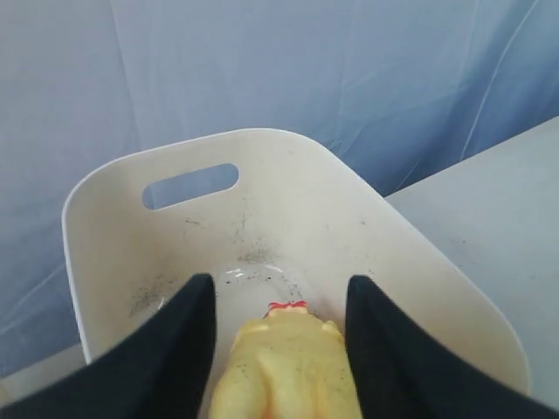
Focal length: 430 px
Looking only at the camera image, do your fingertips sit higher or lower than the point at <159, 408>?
The fingertips are higher in the camera image.

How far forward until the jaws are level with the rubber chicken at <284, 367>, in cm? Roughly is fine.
Looks like 8 cm.

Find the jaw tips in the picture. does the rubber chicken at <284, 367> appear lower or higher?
In the picture, the rubber chicken at <284, 367> appears lower than the jaw tips.

